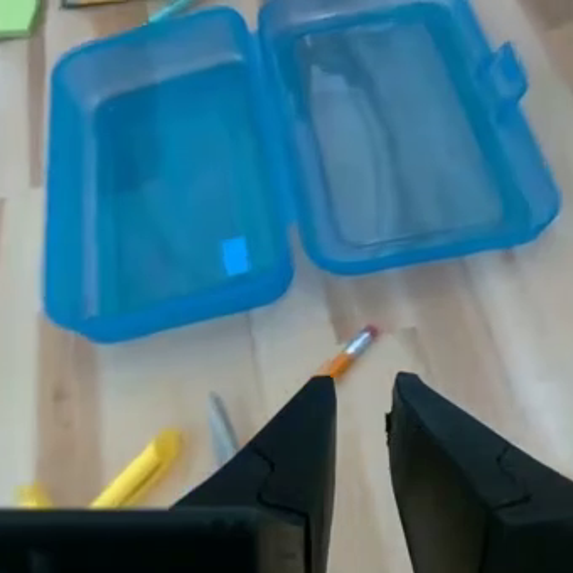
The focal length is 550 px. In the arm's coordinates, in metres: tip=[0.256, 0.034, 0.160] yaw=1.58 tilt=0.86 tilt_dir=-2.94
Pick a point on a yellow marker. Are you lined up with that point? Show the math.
Yellow marker: pixel (147, 469)
Where the gripper would land, going straight down: (411, 509)
Error right in the image ≈ -0.130 m
Error up in the image ≈ 0.021 m
Image right, in the arm's axes = (cos(yaw), sin(yaw)) = (cos(1.58), sin(1.58)) = (-0.009, 1.000)
Image up, in the arm's axes = (-sin(yaw), cos(yaw)) = (-1.000, -0.009)
Move = error right × image right + error up × image up = -0.130 × (-0.009, 1.000) + 0.021 × (-1.000, -0.009) = (-0.020, -0.130) m
New position = tip + move = (0.256, 0.034) + (-0.020, -0.130) = (0.236, -0.096) m
Distance to move = √((-0.020)² + (-0.130)²) = 0.132 m
Lined up (within 0.02 m)? 0.132 ≥ 0.02, so no
